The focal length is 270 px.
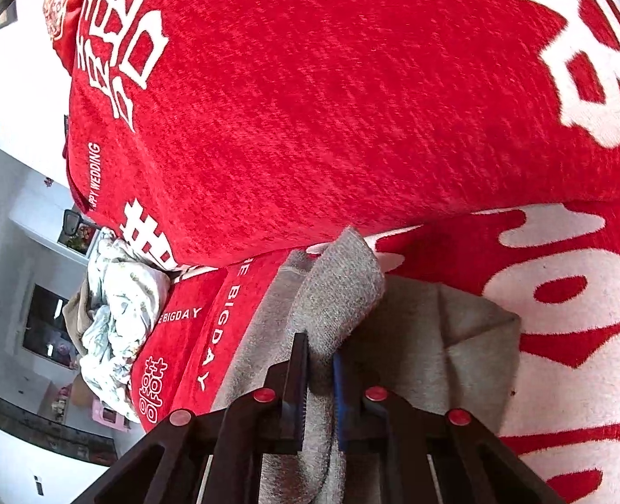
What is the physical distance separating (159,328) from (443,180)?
763mm

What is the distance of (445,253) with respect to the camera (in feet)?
0.718

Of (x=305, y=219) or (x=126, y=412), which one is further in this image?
(x=126, y=412)

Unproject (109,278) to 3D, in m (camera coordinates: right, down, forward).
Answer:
(-0.636, 0.069, 0.693)

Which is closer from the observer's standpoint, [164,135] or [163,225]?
[164,135]

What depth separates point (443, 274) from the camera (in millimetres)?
208

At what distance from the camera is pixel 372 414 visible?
0.224 ft

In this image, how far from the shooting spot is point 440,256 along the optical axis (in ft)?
0.723

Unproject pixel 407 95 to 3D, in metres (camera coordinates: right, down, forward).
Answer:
(0.053, -0.088, 0.128)

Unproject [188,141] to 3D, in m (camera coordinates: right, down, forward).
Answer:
(-0.124, -0.115, 0.247)

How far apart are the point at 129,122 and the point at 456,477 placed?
1.474 ft

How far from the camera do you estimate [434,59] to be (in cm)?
10.6

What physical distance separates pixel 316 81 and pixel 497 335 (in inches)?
7.70

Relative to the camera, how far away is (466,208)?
0.184 metres

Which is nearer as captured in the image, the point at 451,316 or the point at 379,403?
the point at 379,403

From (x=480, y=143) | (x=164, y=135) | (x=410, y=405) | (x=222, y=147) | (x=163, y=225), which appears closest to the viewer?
(x=410, y=405)

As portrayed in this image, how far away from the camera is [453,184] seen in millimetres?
164

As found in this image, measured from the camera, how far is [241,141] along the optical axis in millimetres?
215

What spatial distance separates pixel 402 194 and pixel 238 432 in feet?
0.585

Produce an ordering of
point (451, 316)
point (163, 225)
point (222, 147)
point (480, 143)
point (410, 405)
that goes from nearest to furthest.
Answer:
point (410, 405)
point (480, 143)
point (451, 316)
point (222, 147)
point (163, 225)

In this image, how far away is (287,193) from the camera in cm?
23.7

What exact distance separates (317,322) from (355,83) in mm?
135

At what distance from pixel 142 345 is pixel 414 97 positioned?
35.95 inches
